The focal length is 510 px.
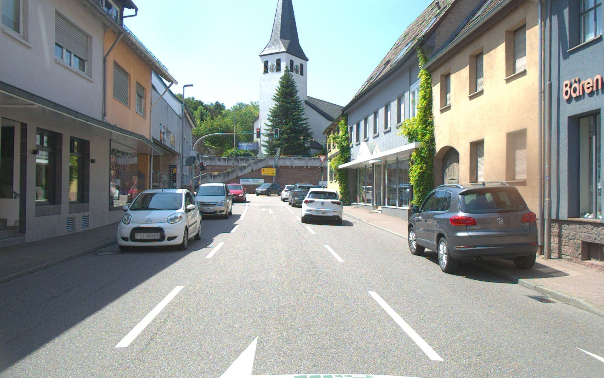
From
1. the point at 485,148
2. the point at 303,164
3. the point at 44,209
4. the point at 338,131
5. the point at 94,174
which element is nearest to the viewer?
the point at 44,209

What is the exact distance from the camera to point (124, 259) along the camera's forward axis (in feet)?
35.8

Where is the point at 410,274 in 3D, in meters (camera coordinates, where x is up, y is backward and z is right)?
(-1.59, -9.58, 1.95)

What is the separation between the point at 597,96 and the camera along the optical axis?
9981mm

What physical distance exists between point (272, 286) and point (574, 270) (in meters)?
6.02

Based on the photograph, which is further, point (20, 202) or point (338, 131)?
point (338, 131)

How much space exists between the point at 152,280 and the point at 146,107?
17.4 metres

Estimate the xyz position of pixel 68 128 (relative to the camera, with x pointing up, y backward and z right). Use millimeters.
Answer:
(1570, -14579, -6853)

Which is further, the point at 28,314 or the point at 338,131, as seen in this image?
the point at 338,131

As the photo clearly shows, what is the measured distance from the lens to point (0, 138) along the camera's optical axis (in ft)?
37.2

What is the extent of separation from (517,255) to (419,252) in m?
2.93

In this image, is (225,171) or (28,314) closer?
(28,314)

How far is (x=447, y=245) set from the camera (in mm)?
10188

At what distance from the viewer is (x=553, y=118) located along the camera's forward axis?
451 inches

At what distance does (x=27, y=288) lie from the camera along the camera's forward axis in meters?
7.92

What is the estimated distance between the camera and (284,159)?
243 ft

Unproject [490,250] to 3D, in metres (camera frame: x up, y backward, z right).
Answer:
(-1.14, -9.37, 3.39)

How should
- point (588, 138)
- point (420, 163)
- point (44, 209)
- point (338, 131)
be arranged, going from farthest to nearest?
1. point (338, 131)
2. point (420, 163)
3. point (44, 209)
4. point (588, 138)

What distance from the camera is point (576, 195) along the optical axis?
1092cm

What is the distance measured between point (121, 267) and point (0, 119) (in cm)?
455

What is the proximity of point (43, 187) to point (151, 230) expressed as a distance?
4196mm

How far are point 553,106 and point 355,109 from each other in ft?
78.2

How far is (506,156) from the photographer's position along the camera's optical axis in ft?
45.3
